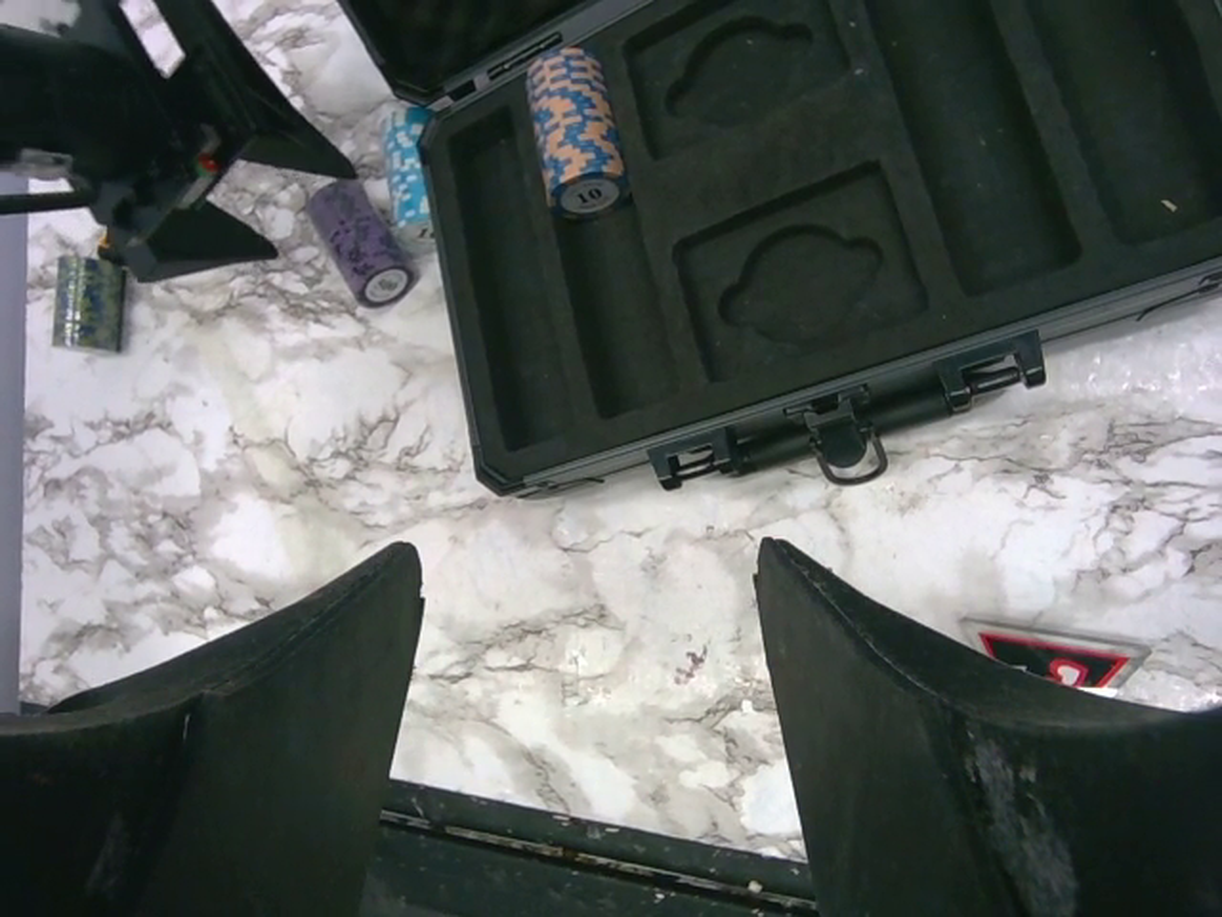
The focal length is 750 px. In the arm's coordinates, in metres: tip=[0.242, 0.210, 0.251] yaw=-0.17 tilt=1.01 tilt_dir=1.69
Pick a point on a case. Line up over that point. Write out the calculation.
Case: pixel (892, 195)
Going straight down, the gripper lands at: (810, 534)
Gap right in the picture ≈ 0.048 m
Gap up in the picture ≈ 0.135 m
Picture right, in the arm's axes = (cos(yaw), sin(yaw)) = (cos(-0.17), sin(-0.17)) = (0.986, -0.169)
Picture up, in the arm's axes = (-sin(yaw), cos(yaw)) = (0.169, 0.986)
Move = gap right × picture right + gap up × picture up = 0.048 × (0.986, -0.169) + 0.135 × (0.169, 0.986) = (0.070, 0.125) m
Goal = tip + move = (0.242, 0.210) + (0.070, 0.125) = (0.312, 0.335) m
Distance to move = √(0.070² + 0.125²) = 0.143 m
Lined up before moving (within 0.02 m)? 0.143 ≥ 0.02, so no
